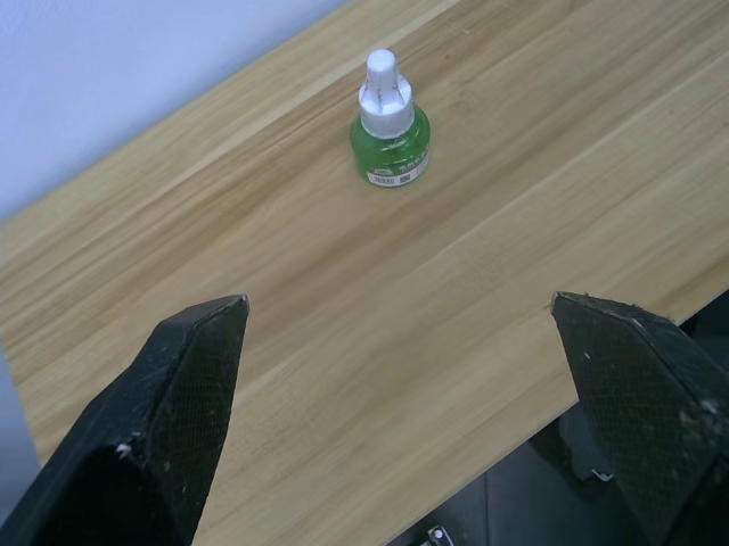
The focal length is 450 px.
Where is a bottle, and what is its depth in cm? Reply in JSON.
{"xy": [391, 130], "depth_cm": 21.7}
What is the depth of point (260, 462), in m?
0.233
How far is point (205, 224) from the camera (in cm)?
28.5
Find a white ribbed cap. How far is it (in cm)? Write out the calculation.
Pixel: (385, 93)
Edges: (380, 50), (390, 138)
Size in the image = √((390 − 380)² + (138 − 50)²) = 89 px
Real size ≈ 4.0 cm
Distance = focal length × real size ÷ size in the image = 450 × 4.0 ÷ 89 = 20.2 cm
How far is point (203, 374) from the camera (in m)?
0.074
